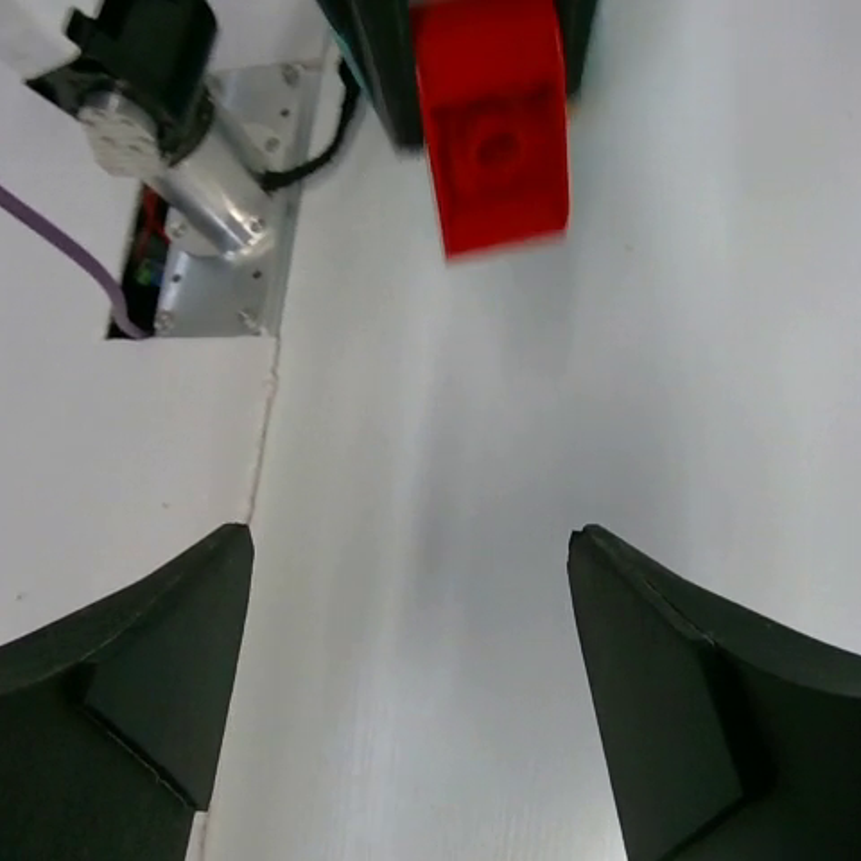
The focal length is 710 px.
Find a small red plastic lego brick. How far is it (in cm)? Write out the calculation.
Position in the image: (490, 61)
Edges: (426, 129), (565, 117)
Size in pixels = √((565 − 426)² + (129 − 117)²) = 140 px
Real size ≈ 3.3 cm
Depth = focal length × real size ÷ size in pixels = 710 × 3.3 ÷ 140 = 16.7 cm
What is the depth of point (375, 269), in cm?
43.2
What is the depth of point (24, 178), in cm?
53.7
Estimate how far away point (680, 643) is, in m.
0.089
